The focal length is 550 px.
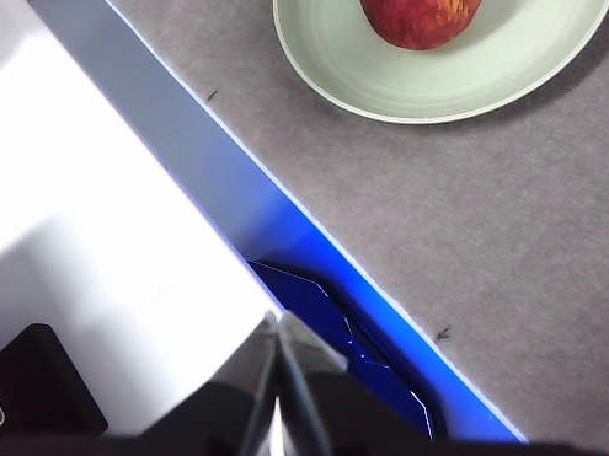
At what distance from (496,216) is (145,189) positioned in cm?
22.7

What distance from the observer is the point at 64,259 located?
0.382m

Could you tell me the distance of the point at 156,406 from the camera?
0.341m

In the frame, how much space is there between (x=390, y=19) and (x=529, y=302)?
17.2 cm

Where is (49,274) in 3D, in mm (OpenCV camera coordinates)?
(-178, 33, 382)

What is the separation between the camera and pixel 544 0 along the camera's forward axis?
335 millimetres

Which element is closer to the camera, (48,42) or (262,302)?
(262,302)

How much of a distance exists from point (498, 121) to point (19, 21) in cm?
38.8

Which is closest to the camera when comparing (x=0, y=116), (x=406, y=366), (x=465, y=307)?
(x=465, y=307)

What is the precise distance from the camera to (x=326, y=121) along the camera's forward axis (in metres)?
0.356

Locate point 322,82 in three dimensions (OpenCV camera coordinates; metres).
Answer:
(0.012, -0.092, 0.352)

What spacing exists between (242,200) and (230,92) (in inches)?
33.69

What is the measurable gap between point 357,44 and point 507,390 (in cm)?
22.6

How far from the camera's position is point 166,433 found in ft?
0.256

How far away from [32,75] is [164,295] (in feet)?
0.723

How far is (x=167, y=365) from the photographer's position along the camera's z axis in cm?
34.4

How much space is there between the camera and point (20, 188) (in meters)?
0.406

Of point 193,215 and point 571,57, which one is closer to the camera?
point 571,57

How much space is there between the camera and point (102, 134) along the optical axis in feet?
1.310

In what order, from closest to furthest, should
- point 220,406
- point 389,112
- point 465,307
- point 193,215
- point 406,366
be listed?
point 220,406 → point 465,307 → point 389,112 → point 193,215 → point 406,366

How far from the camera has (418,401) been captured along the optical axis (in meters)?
0.910

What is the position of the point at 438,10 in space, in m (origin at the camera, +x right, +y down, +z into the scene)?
(0.071, -0.117, 0.300)

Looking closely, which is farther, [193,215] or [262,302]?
[193,215]
